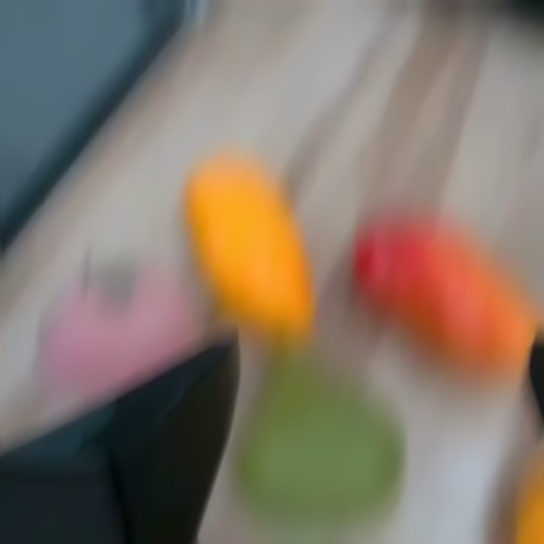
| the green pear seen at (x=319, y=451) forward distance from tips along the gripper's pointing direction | 13 cm |
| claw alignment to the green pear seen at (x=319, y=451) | Left 2 cm, down 14 cm |
